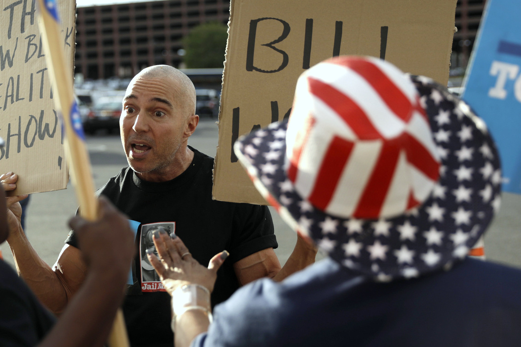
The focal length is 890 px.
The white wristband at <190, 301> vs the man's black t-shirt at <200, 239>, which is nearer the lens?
the white wristband
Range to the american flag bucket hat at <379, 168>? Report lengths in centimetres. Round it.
approx. 114 cm
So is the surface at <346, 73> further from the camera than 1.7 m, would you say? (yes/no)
no
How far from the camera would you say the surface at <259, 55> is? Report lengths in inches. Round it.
approx. 78 in
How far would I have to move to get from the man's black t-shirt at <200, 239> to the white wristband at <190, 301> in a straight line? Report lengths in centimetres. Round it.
approx. 67 cm
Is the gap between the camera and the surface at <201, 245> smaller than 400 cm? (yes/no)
yes
